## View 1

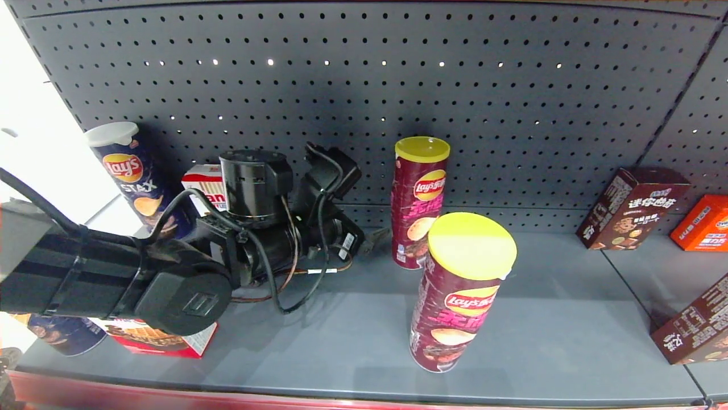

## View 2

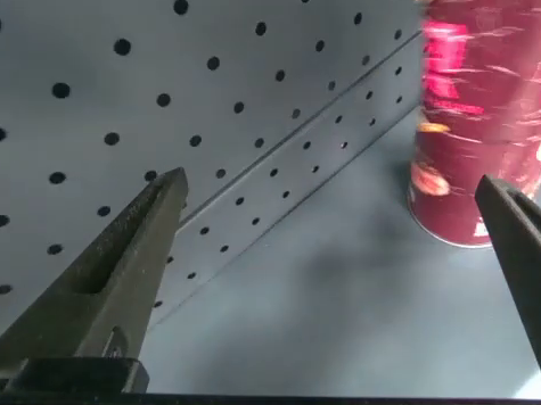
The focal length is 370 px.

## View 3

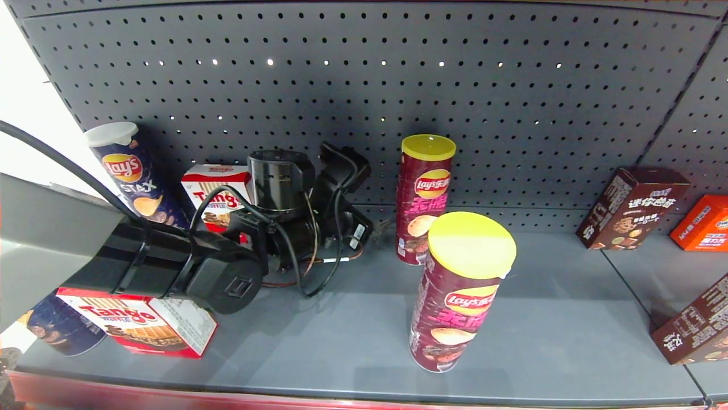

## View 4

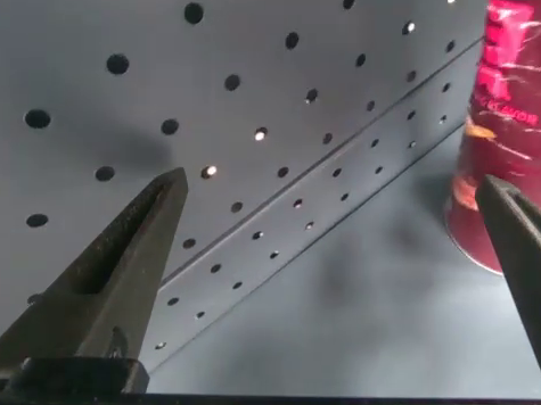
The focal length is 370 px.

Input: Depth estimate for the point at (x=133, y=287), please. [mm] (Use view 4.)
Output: about 92mm
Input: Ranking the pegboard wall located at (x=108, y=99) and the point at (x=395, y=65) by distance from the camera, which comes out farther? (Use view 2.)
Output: the point at (x=395, y=65)
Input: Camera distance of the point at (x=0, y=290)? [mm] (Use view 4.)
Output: about 129mm
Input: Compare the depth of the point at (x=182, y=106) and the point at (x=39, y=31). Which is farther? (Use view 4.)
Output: the point at (x=182, y=106)
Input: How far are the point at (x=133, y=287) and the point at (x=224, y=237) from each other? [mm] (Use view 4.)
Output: about 80mm
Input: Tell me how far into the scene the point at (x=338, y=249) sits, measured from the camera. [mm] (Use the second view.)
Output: about 216mm
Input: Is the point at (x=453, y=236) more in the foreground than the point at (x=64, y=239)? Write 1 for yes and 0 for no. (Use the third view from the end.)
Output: 0
